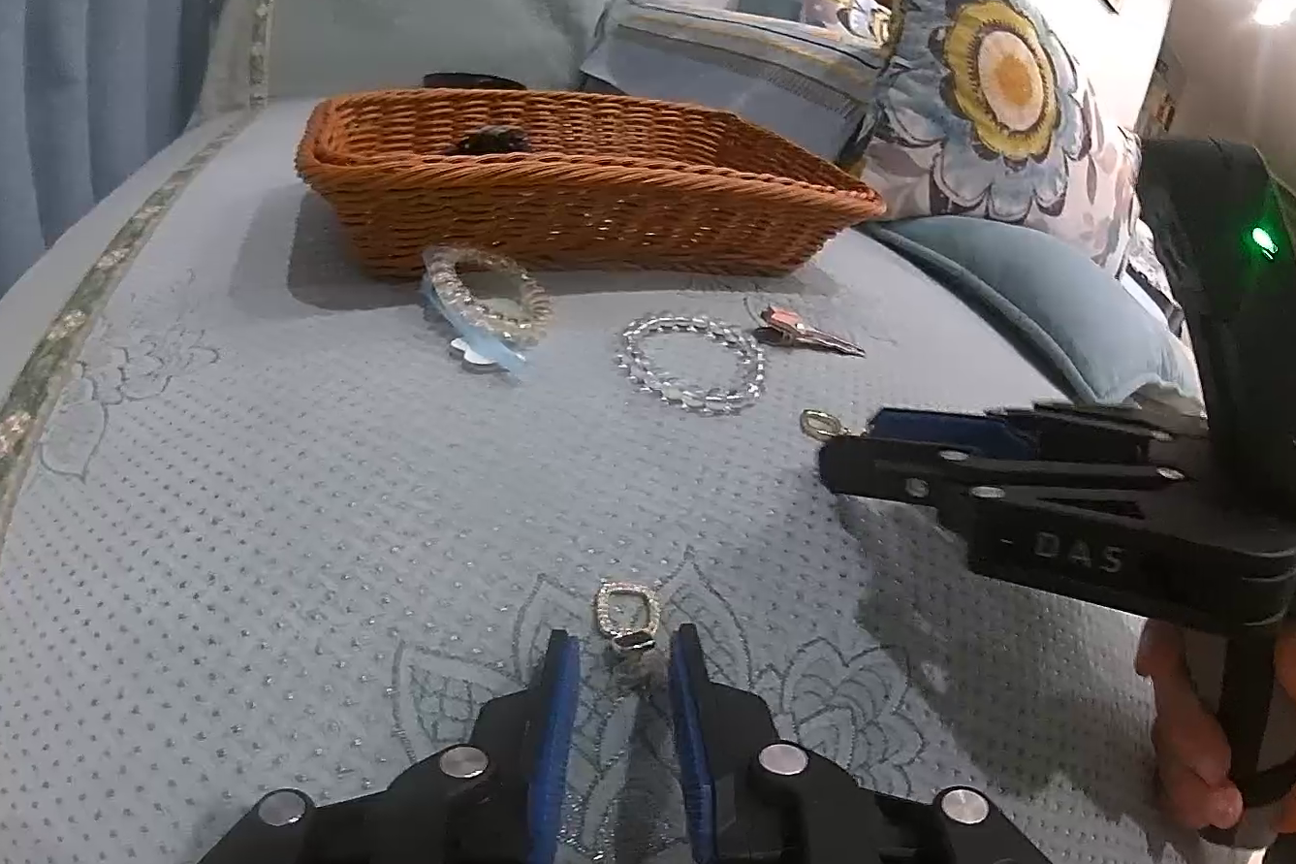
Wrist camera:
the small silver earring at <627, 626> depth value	13.8 cm.
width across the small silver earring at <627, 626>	1.5 cm.
